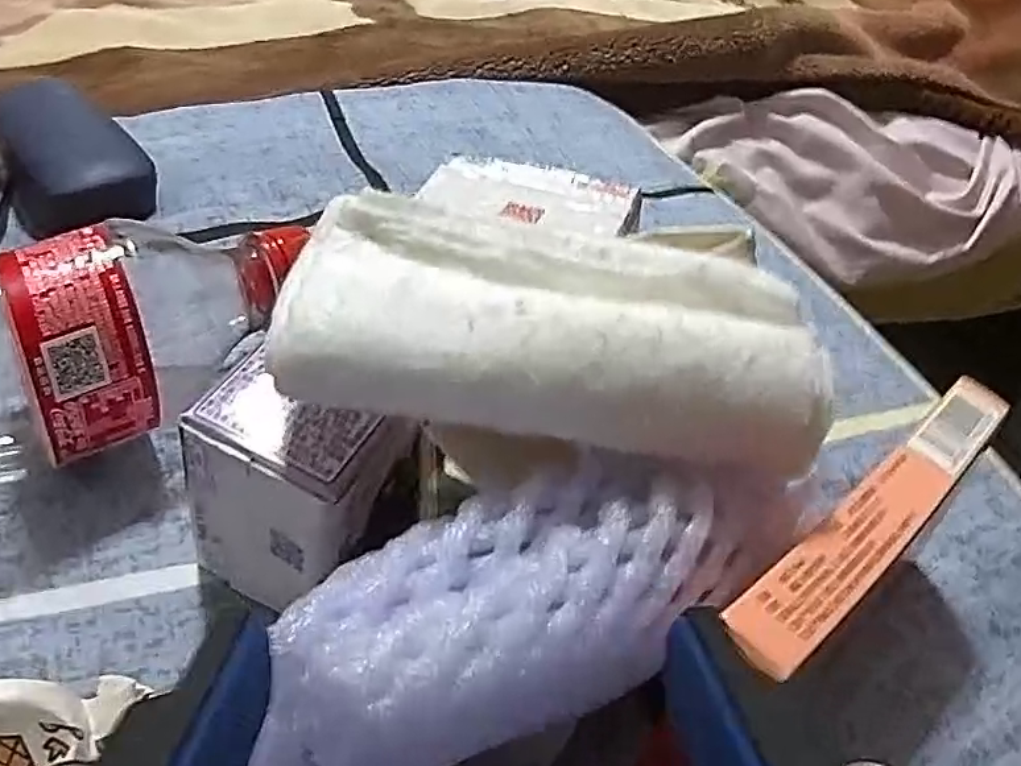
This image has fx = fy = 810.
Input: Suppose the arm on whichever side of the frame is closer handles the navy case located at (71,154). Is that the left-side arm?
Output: Yes
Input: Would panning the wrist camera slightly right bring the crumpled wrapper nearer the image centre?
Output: No
